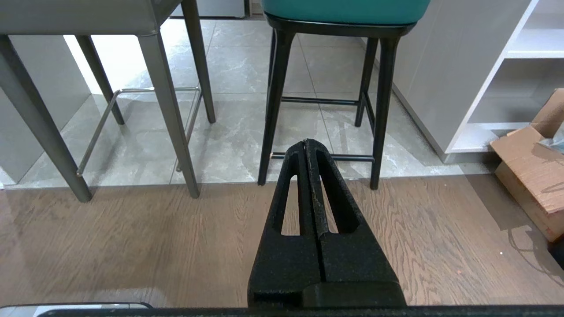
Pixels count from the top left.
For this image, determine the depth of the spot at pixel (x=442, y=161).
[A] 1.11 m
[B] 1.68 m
[A]
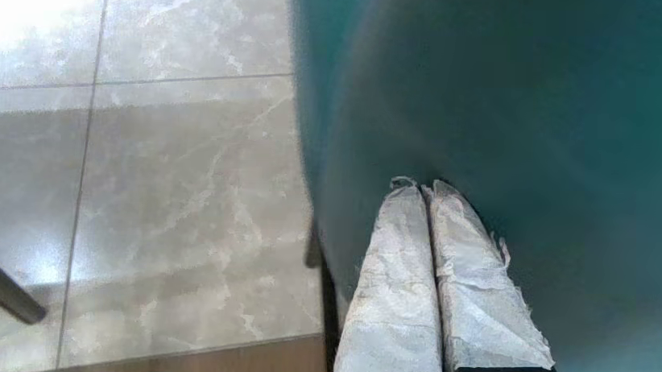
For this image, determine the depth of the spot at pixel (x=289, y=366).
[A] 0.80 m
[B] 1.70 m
[A]
